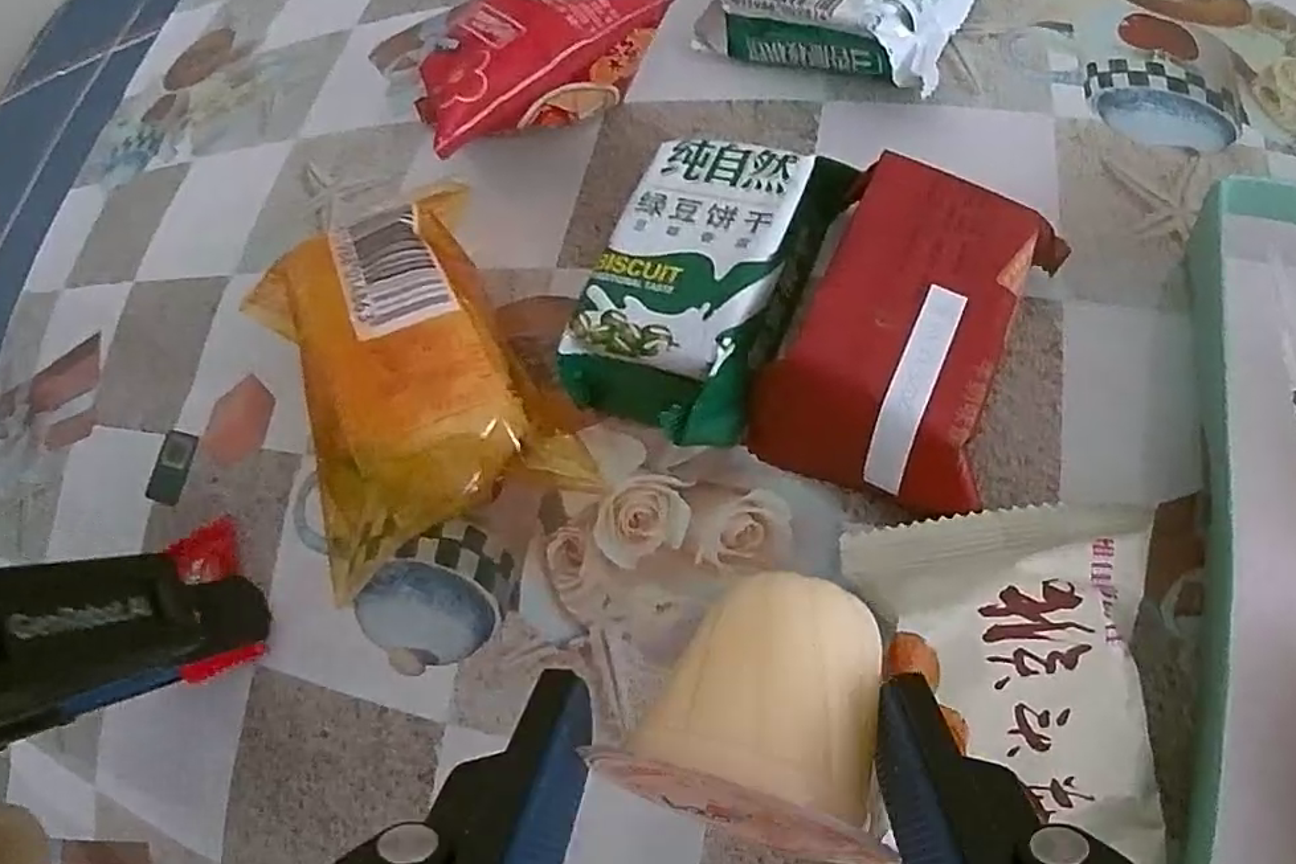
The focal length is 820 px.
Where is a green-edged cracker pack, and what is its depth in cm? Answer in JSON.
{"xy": [690, 299], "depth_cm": 17.3}
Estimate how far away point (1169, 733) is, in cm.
14.7
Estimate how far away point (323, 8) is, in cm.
29.5
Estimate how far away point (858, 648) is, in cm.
11.8
